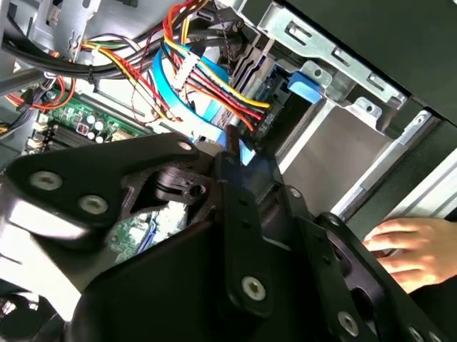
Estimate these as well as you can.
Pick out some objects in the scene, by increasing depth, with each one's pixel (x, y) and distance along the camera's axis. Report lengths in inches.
metal drive bracket: [278, 23]; 4.7 in
metal drive bracket: [310, 68]; 5.5 in
blue ribbon cable: [177, 106]; 5.7 in
metal drive bracket: [366, 111]; 6.0 in
metal drive bracket: [397, 148]; 6.0 in
black cable bundle: [15, 43]; 7.1 in
red and yellow cable: [135, 76]; 8.5 in
metal drive bracket: [66, 38]; 8.5 in
green circuit board: [74, 115]; 11.4 in
green circuit board: [125, 239]; 14.6 in

